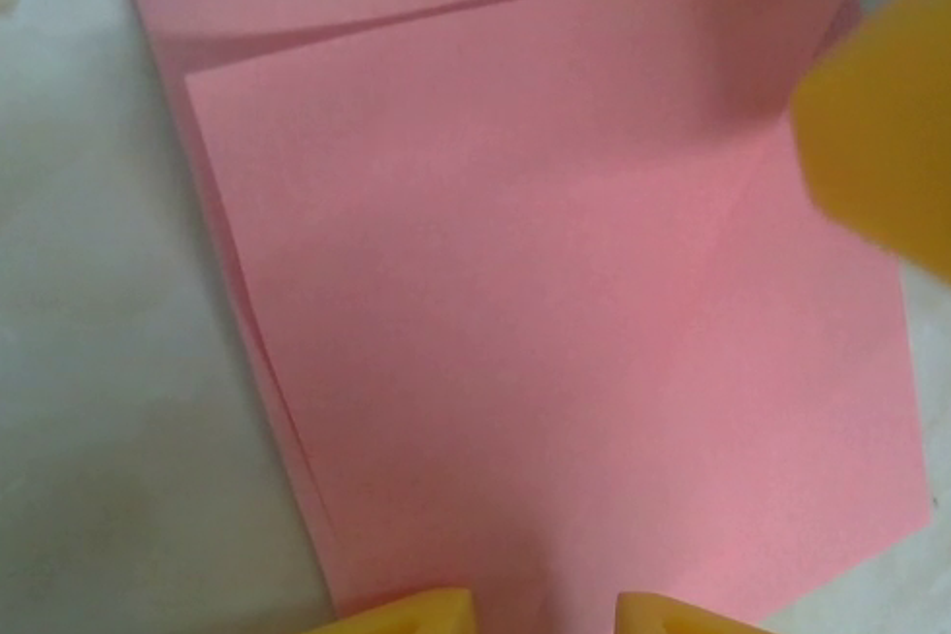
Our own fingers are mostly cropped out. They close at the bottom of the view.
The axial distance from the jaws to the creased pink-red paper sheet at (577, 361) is 1.8 cm.
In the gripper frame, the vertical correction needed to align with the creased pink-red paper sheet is 2.8 cm up.
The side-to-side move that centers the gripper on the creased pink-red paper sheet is 0.4 cm right.
